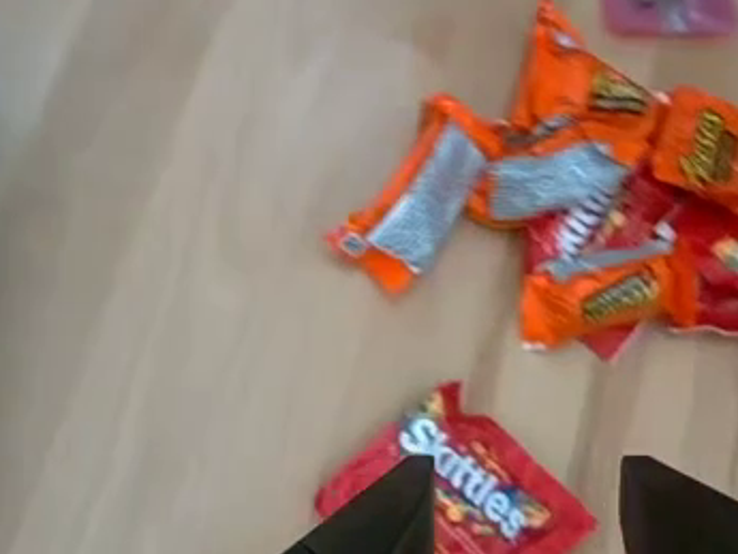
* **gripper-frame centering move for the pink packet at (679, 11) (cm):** 9 to the right; 10 up
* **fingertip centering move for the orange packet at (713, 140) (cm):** 9 to the right; 5 up
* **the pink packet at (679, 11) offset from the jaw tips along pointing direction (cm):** 28
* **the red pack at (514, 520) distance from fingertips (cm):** 16
